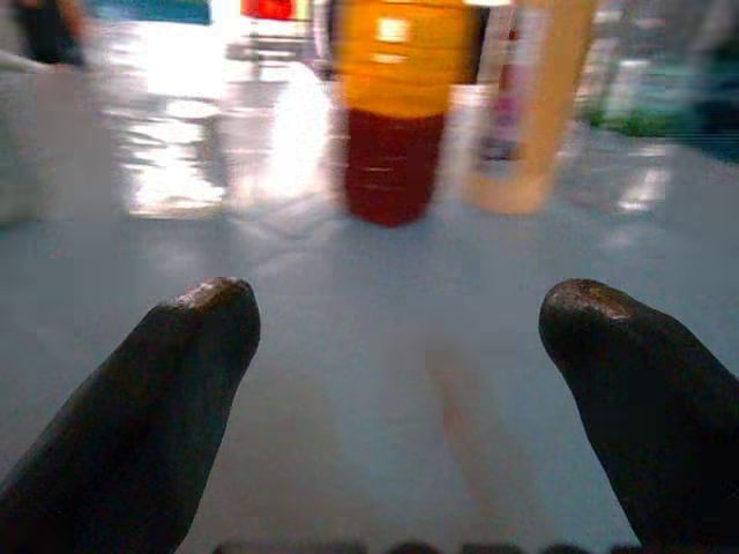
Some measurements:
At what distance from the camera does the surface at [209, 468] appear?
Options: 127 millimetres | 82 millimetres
82 millimetres
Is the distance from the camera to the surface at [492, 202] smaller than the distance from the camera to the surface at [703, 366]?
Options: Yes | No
No
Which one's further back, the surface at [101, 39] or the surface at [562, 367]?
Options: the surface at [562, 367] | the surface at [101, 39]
the surface at [101, 39]
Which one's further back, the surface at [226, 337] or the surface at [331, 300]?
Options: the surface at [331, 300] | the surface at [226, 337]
the surface at [331, 300]
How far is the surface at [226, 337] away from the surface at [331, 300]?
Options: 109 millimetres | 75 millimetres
109 millimetres
